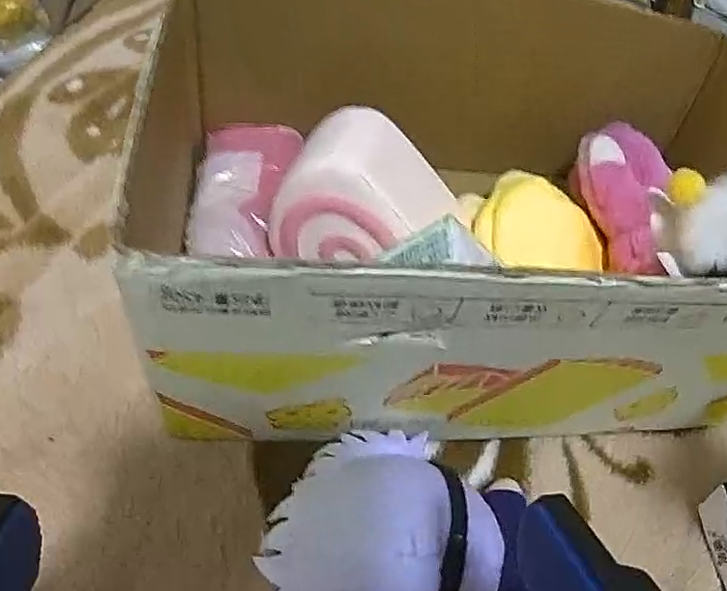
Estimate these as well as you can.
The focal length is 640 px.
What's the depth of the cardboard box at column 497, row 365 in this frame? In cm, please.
18.2 centimeters

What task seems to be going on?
Soft toys seem to be getting picked up and put into a box.

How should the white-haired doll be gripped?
Gently, around its soft head or body.

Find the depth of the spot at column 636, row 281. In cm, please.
14.9 centimeters

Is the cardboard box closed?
No, it's open.

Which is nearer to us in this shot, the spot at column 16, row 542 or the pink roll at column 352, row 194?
The spot at column 16, row 542

